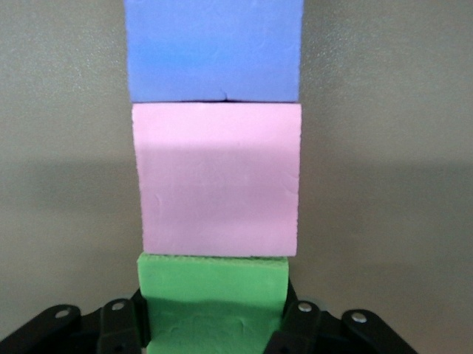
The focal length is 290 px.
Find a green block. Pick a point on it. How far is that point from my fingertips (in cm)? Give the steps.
Where the fingertips would meet: pixel (220, 288), depth ≈ 16.4 cm
Green block: pixel (212, 304), depth ≈ 11.3 cm
Ahead = object depth - fingertip depth = 11.3 - 16.4 = -5.1 cm
Right of the fingertips ≈ 0.0 cm
Down from the fingertips ≈ -1.3 cm
Total distance = √(ahead² + right² + down²) = √((-5.1)² + 0.0² + (-1.3)²) = 5.3 cm
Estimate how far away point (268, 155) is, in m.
0.101
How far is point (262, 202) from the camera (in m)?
0.104
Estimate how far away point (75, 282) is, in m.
0.181
